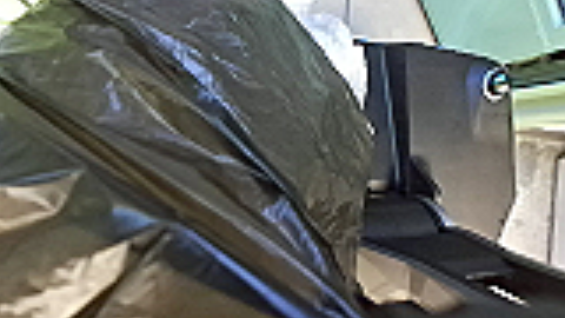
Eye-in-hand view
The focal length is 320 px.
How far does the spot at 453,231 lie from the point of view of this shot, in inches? 15.1 in, roughly.
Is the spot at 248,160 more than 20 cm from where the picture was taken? No
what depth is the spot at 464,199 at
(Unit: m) It's 0.526 m away.
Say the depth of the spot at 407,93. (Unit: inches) 19.6 in from the camera.
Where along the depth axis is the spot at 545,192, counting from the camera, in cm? 102.0 cm or so.
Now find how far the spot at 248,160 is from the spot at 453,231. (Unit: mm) 335 mm
